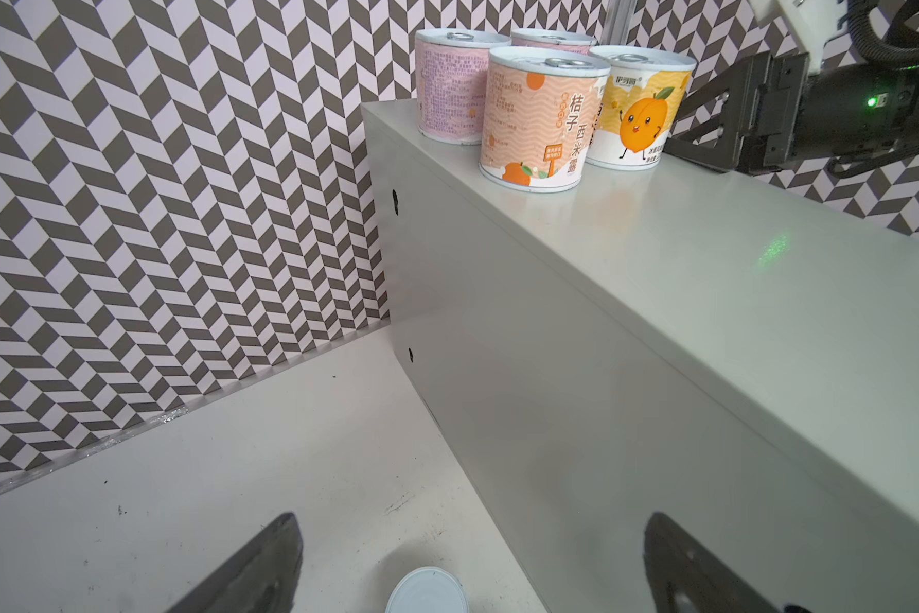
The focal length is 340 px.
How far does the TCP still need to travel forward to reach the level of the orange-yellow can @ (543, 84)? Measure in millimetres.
168 mm

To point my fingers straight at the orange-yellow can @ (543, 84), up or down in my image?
up

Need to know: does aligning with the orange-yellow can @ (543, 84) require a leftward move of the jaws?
no

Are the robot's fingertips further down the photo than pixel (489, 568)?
no

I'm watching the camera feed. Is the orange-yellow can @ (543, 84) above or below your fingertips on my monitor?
above

